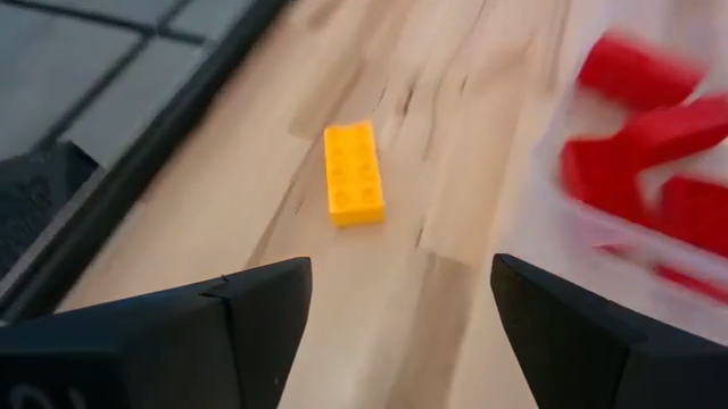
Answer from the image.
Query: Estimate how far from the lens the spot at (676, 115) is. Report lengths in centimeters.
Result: Its depth is about 21.2 centimeters.
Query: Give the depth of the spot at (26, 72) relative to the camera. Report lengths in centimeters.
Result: 167.1 centimeters.
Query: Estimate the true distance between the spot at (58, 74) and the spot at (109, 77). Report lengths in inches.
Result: They're about 10.5 inches apart.
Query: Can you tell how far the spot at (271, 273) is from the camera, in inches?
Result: The depth is 3.6 inches.
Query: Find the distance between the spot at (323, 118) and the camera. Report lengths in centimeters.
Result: It's roughly 27.4 centimeters from the lens.
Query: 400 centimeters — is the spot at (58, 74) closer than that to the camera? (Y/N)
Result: Y
